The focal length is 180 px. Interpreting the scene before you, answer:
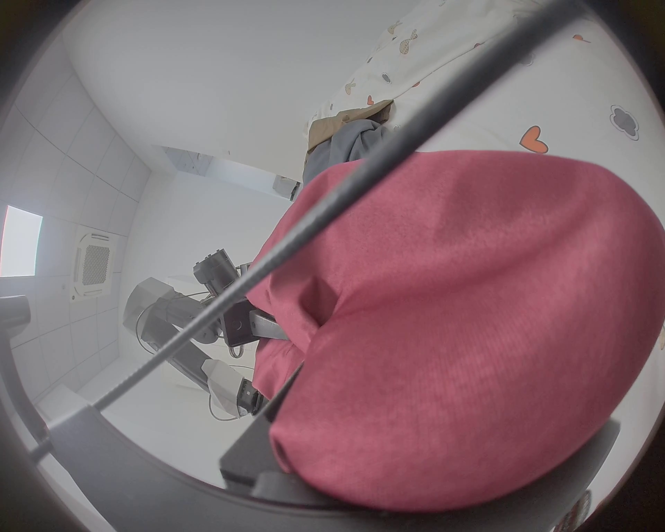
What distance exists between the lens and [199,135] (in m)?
1.264

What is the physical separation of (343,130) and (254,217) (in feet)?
9.582

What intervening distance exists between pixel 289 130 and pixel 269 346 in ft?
5.046

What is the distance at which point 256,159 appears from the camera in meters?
1.660

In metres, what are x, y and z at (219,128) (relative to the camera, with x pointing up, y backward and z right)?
(1.231, -1.182, -0.999)

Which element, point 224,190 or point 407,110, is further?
point 224,190

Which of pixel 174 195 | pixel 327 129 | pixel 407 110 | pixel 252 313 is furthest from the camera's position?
pixel 174 195

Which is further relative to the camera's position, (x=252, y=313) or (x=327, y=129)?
(x=327, y=129)

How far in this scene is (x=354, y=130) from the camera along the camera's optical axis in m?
0.359

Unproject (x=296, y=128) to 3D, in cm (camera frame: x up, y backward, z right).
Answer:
(104.6, -114.0, -26.2)

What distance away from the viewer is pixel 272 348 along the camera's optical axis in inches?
6.68

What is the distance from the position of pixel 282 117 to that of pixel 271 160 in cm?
67.3

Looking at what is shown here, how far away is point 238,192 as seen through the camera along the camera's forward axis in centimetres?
288.7

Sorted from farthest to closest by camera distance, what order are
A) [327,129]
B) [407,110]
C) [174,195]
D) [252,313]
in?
1. [174,195]
2. [327,129]
3. [407,110]
4. [252,313]

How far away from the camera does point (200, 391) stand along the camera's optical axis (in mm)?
2048

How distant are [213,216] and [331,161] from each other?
9.658ft

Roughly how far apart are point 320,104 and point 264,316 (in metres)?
1.284

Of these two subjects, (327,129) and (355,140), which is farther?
(327,129)

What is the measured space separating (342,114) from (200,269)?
49.8 cm

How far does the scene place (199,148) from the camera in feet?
4.858

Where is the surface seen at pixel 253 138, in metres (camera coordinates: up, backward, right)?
(1.150, -1.321, -0.704)

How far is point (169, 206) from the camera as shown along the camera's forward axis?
2180 mm

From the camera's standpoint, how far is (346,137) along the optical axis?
366 mm
